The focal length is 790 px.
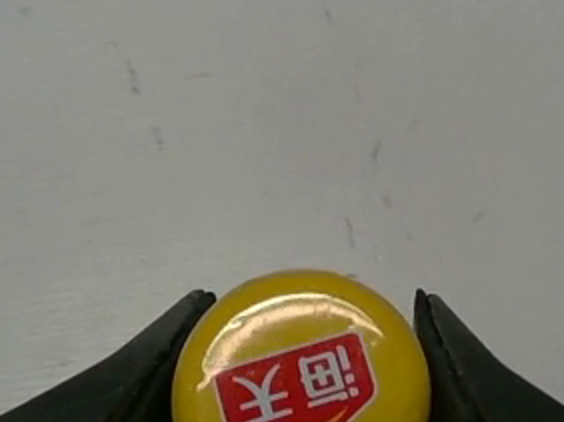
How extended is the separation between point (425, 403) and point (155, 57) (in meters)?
0.329

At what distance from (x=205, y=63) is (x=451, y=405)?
331mm

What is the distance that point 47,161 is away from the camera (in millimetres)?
388

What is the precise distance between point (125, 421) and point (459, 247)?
11.75 inches

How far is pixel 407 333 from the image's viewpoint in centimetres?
11.1

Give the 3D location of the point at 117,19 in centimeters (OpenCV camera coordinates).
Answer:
(-8.4, -9.9, 41.4)

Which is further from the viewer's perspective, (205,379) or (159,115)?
(159,115)

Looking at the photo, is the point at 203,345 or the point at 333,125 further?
the point at 333,125

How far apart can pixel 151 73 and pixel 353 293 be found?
1.027 ft

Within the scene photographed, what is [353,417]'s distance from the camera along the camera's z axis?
102 millimetres

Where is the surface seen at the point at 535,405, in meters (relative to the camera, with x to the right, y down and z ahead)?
(0.030, 0.023, 0.090)

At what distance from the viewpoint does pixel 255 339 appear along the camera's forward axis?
4.21 inches

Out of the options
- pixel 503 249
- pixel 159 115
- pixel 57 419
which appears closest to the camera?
pixel 57 419

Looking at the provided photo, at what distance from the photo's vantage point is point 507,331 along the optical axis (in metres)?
0.359

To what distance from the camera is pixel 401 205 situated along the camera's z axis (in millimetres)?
379

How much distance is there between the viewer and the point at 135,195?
0.382 meters

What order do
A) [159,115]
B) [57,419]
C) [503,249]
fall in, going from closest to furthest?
[57,419] < [503,249] < [159,115]

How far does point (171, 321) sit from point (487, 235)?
0.272 m

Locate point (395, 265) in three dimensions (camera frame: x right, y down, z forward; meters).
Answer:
(0.054, 0.026, 0.370)

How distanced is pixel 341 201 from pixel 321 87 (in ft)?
0.204

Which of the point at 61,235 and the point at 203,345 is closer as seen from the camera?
the point at 203,345

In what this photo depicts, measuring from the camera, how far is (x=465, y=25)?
41.3 centimetres

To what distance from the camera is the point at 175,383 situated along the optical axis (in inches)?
4.28
